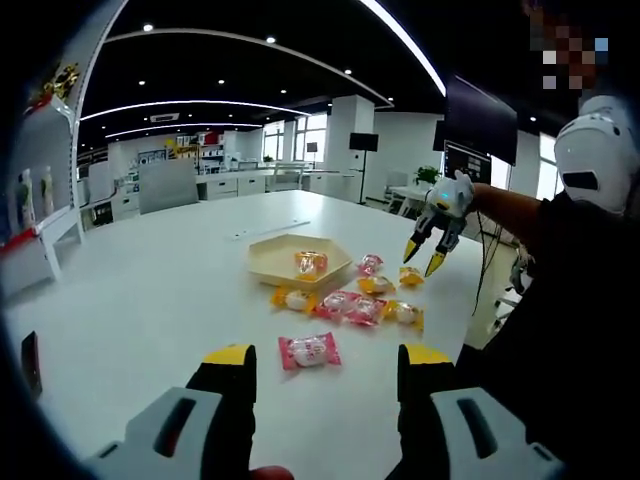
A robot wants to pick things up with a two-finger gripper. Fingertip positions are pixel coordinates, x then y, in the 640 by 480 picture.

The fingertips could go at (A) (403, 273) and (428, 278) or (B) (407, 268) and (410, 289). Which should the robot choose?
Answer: B

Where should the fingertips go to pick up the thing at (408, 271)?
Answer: [[390, 277], [426, 278]]

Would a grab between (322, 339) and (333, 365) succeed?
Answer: No

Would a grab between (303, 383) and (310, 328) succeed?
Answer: Yes

